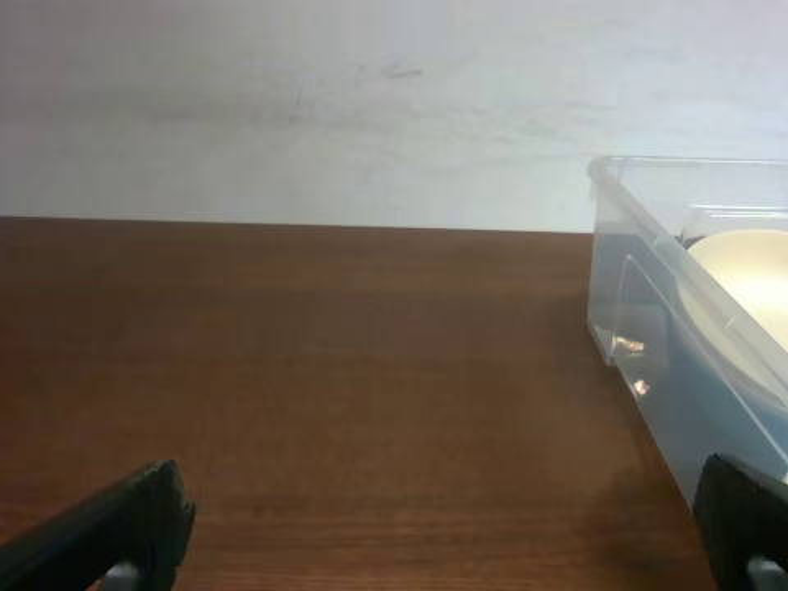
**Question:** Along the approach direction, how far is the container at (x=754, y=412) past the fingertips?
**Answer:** 11.1 cm

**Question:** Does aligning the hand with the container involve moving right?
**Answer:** yes

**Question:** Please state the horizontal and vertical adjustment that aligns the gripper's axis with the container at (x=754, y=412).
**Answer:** right by 13.1 cm; down by 7.2 cm

